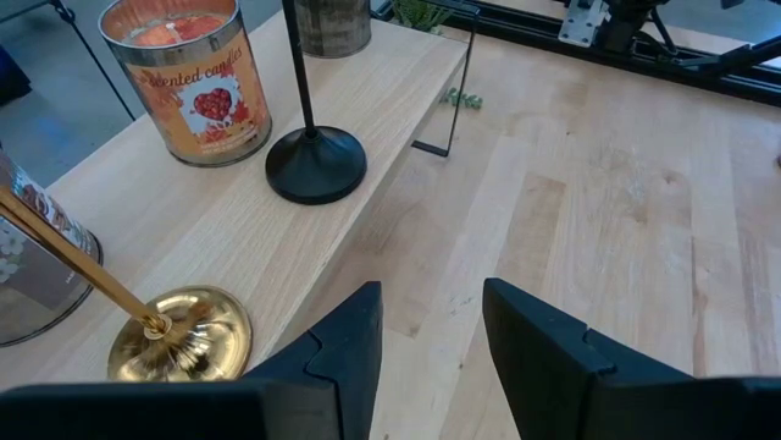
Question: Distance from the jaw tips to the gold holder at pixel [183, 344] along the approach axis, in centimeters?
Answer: 5.2 cm

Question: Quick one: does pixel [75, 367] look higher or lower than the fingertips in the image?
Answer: lower

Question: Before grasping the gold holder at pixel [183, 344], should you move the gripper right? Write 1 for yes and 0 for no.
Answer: 0

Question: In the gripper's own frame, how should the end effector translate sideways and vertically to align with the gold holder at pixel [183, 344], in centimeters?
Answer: 10.5 cm left / 5.6 cm down

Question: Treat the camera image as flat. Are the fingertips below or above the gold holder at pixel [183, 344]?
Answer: above

